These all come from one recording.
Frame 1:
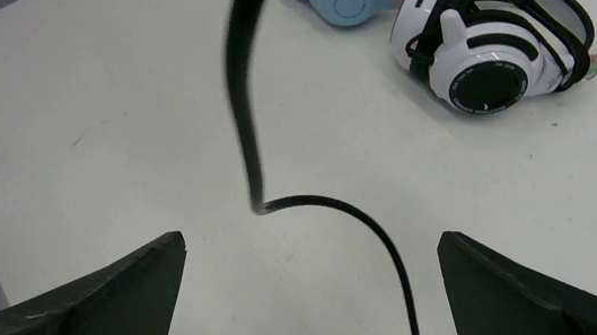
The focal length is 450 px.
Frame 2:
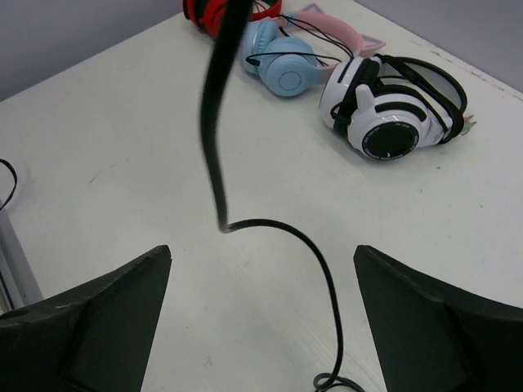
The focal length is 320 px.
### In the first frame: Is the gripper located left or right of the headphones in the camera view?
left

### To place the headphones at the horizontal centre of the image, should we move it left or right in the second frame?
left

